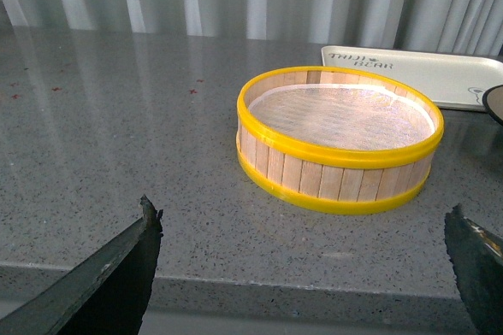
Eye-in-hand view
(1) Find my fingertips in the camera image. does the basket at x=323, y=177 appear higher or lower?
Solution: higher
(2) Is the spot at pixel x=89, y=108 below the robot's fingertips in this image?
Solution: no
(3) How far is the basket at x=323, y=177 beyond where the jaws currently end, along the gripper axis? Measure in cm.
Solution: about 16.7cm
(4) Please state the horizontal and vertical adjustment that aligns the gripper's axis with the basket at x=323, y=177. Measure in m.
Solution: 0.039m to the right / 0.096m down
